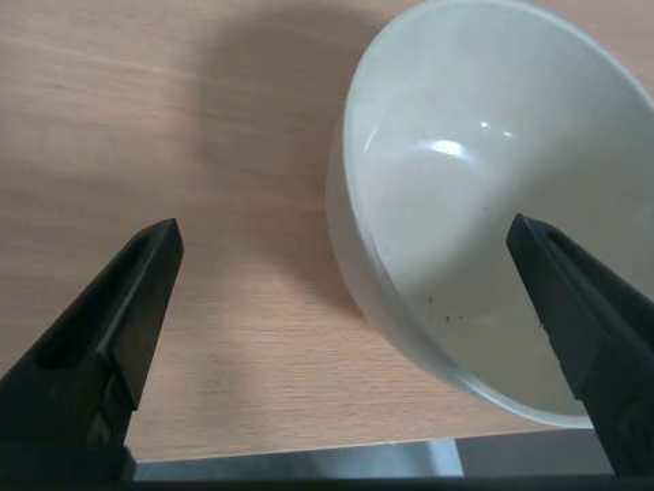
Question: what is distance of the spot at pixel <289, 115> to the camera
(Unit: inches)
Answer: Approximately 6.9 inches

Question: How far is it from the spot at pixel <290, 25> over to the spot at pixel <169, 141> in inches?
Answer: Approximately 2.9 inches

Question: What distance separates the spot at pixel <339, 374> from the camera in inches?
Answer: Approximately 6.6 inches

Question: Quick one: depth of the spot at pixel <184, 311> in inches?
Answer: Approximately 5.7 inches

